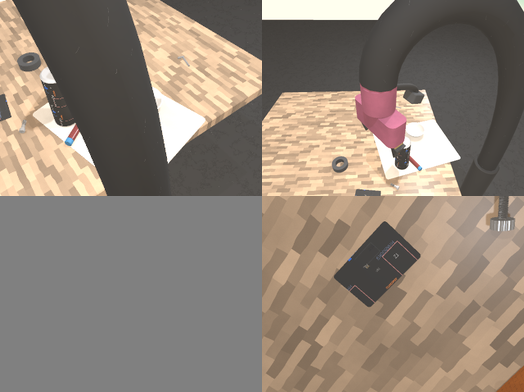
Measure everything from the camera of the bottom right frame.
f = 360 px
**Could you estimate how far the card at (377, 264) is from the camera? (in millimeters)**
395 millimeters

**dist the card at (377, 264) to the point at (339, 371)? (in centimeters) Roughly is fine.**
15 centimeters

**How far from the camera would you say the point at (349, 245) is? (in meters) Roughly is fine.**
0.39 meters

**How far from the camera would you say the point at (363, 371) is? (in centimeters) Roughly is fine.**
45 centimeters

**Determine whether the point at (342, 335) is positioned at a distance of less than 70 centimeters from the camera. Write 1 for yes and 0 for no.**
1

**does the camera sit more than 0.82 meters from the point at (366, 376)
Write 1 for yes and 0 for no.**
0

